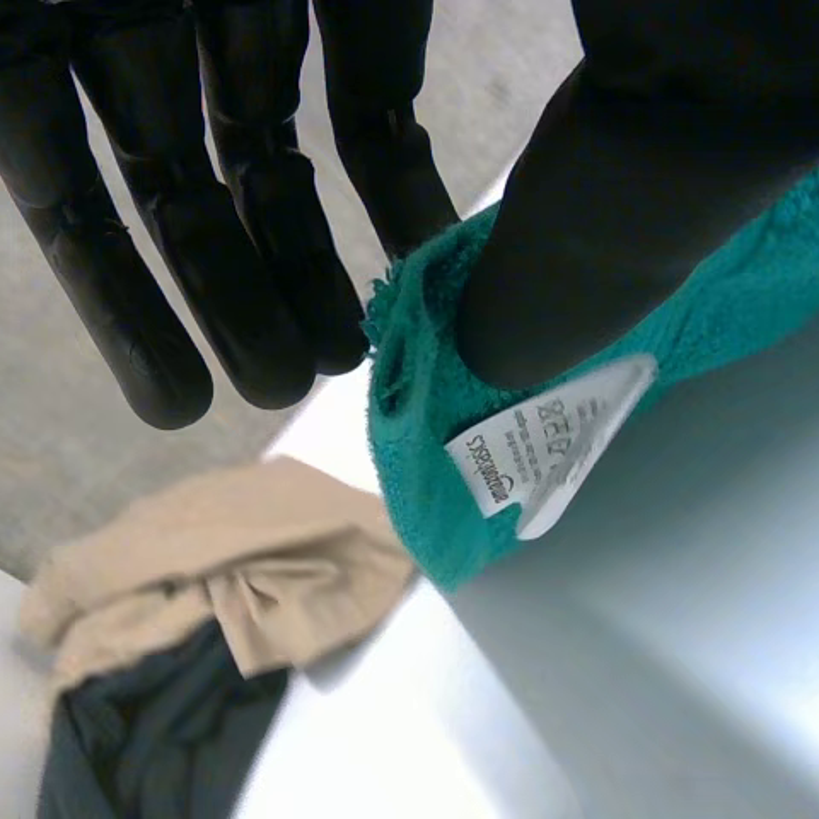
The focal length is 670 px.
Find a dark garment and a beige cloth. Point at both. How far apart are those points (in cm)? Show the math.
Dark garment: at (156, 741), depth ~ 40.9 cm
Beige cloth: at (273, 550), depth ~ 43.4 cm
Offset in the image plane ~ 13.3 cm
Depth offset = 43.4 - 40.9 = 2.5 cm
Distance = sqrt(offset in the image plane**2 + depth offset**2) = sqrt(13.3**2 + 2.5**2) = 13.5 cm
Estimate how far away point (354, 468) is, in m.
0.59
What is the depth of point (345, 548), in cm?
43.3
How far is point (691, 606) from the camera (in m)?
0.28
